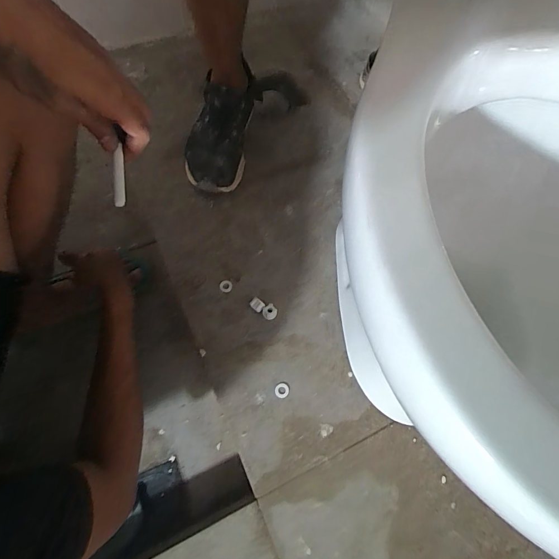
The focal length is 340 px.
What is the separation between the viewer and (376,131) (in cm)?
23.7

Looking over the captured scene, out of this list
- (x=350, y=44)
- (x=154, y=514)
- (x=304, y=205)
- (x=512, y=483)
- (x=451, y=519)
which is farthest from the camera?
(x=350, y=44)

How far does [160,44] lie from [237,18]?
0.40 meters

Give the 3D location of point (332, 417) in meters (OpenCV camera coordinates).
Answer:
(0.078, 0.204, 0.504)

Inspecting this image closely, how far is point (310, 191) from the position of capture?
671 mm

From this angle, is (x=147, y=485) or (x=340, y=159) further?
(x=340, y=159)

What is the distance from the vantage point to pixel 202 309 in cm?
56.5

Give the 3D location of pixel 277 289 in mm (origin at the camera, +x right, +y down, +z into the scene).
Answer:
(-4, 17, 581)

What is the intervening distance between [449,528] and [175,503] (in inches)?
15.68

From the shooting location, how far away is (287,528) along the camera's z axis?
1.488 feet

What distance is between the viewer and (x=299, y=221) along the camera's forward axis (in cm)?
64.4

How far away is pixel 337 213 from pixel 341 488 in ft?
1.49

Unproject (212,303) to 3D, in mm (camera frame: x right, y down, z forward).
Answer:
(-111, 40, 566)

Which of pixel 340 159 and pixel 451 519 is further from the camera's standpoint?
pixel 340 159

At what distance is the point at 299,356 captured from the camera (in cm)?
54.0

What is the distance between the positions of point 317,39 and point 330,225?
0.55 metres

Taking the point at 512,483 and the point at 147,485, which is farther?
the point at 147,485

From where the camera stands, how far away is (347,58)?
84.2cm

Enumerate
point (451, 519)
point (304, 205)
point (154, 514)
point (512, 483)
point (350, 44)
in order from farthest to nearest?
1. point (350, 44)
2. point (304, 205)
3. point (154, 514)
4. point (451, 519)
5. point (512, 483)

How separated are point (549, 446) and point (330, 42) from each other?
977mm

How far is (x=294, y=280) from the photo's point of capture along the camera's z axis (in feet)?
1.94

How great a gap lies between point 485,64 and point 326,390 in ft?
1.40

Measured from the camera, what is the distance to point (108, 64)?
10.59 inches
